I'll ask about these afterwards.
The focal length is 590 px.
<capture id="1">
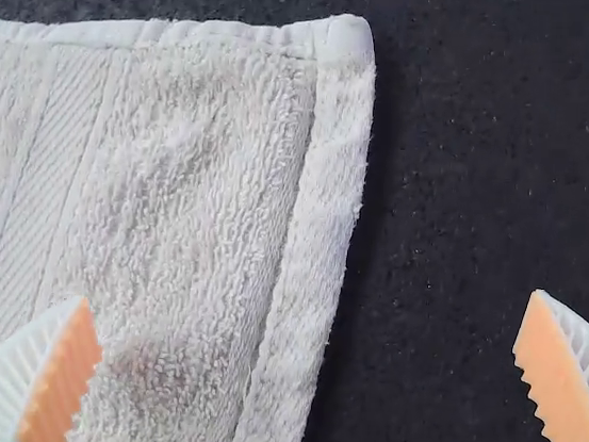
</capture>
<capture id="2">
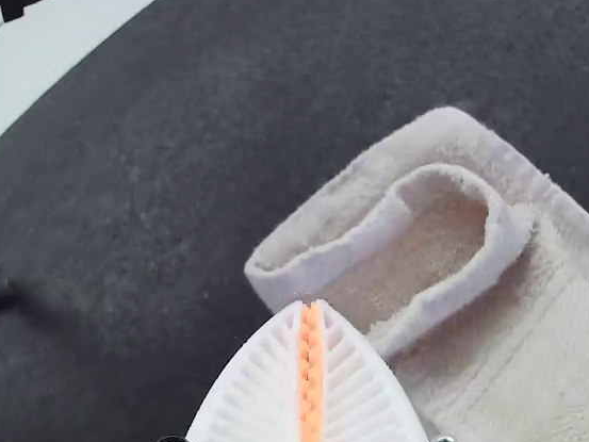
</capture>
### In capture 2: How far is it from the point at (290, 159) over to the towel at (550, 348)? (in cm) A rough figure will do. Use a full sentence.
Measured point to point, the point at (290, 159) and the towel at (550, 348) are 16 centimetres apart.

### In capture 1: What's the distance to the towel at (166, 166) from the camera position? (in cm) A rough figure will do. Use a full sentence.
Seen from the camera, the towel at (166, 166) lies at a depth of 13 centimetres.

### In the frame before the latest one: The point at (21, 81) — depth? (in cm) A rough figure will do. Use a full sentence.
In camera coordinates, the point at (21, 81) has a depth of 15 centimetres.

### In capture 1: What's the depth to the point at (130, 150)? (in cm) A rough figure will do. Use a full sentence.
The photo places the point at (130, 150) at a depth of 14 centimetres.

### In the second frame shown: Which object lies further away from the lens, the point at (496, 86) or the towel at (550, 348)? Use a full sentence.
Of the two, the point at (496, 86) and the towel at (550, 348), the farther is the point at (496, 86).

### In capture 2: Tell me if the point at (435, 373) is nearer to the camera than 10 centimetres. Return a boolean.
false

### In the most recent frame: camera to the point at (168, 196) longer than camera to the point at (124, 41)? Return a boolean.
false

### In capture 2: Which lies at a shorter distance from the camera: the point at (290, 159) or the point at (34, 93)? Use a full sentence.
Of the point at (290, 159) and the point at (34, 93), the one in front from the camera's view is the point at (290, 159).

